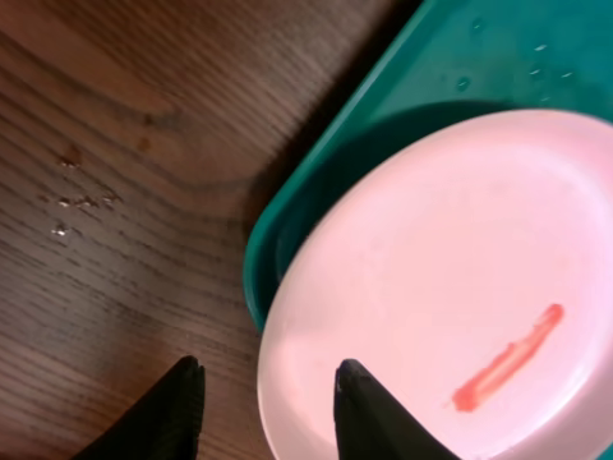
Query: Suppose the right side of the image were blacked out. Would the part of the white plate at (491, 254) be hidden?
Result: yes
Query: If someone blew on the turquoise tray at (485, 56) from the side facing the middle of the photo, which way would it drift in the image, left or right?
Result: right
